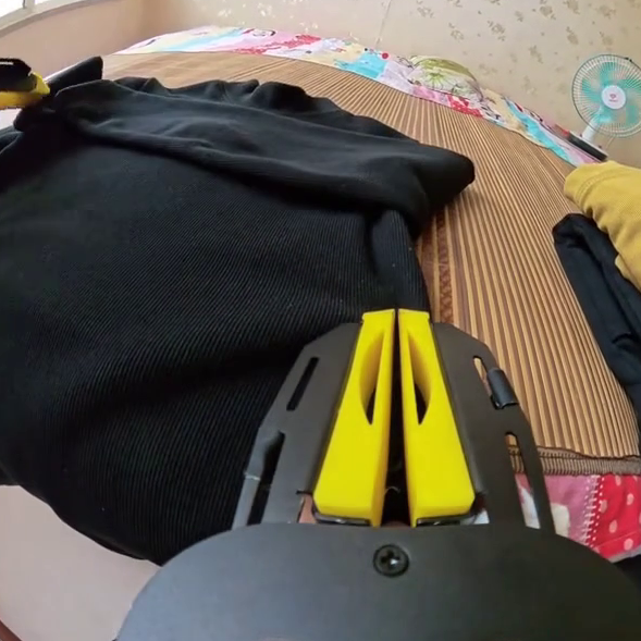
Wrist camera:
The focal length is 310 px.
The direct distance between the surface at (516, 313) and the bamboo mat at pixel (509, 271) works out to 3 inches.
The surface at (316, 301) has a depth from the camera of 9 inches.
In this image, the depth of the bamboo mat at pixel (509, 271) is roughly 12 inches.
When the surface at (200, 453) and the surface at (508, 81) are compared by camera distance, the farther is the surface at (508, 81).
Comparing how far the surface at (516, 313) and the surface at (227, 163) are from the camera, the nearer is the surface at (516, 313).
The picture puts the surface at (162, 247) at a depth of 9 inches.
